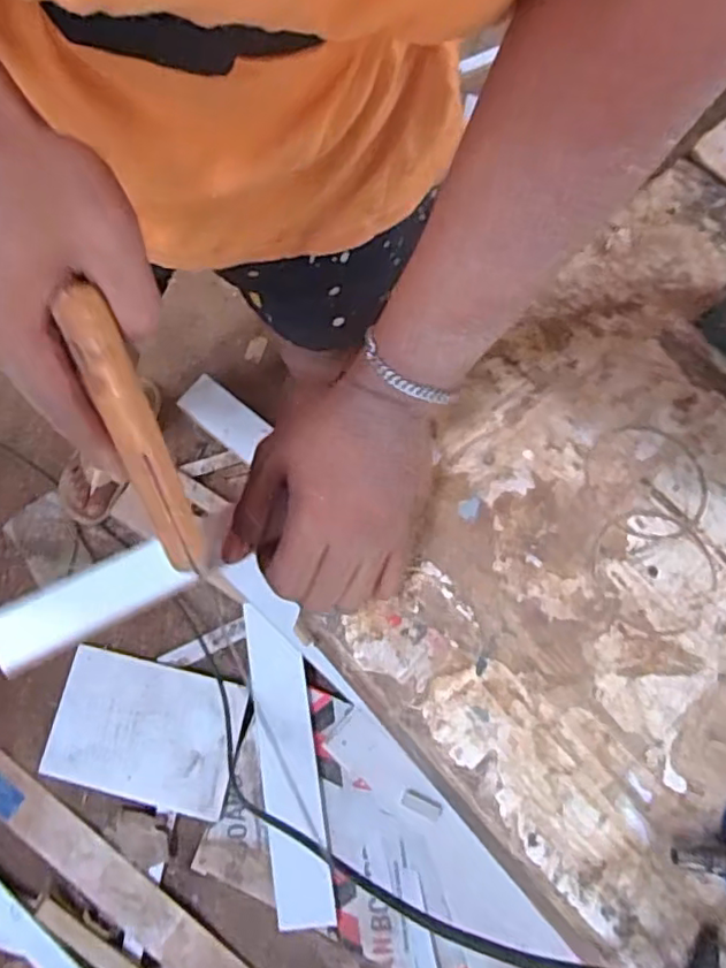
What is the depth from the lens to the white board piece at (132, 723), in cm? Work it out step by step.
Opposite edges: (55, 711), (227, 763)
Physical span across the line of sight ≈ 28.3 cm
Span in the image = sqrt((227 - 55)^2 + (763 - 711)^2) = 180 px
Focal length ≈ 700 px
Depth = focal length * physical span / span in the image = 700 * 28.3 / 180 = 110.1 cm
